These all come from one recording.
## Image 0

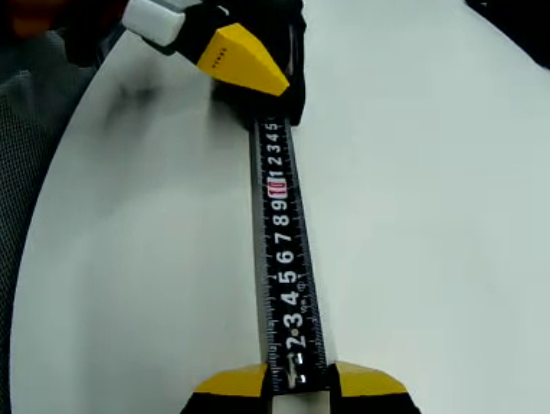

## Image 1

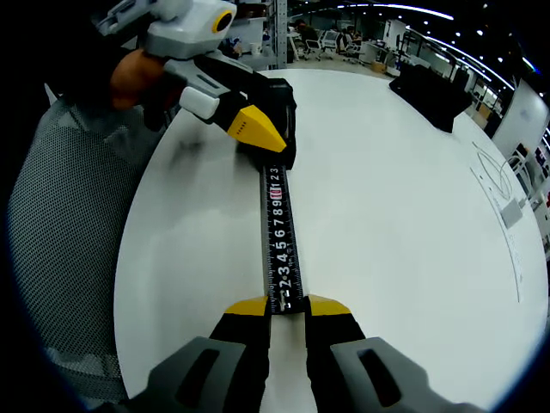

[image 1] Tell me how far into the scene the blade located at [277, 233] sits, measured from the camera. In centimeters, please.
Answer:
14.0 centimeters
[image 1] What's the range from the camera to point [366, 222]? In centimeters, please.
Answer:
15.8 centimeters
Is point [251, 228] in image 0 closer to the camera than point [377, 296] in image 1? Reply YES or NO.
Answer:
NO
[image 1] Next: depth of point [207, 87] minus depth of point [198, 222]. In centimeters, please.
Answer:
-5.0 centimeters
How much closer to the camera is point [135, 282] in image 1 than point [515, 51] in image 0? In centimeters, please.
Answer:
16.2 centimeters
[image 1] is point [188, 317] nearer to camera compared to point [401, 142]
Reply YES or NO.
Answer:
YES
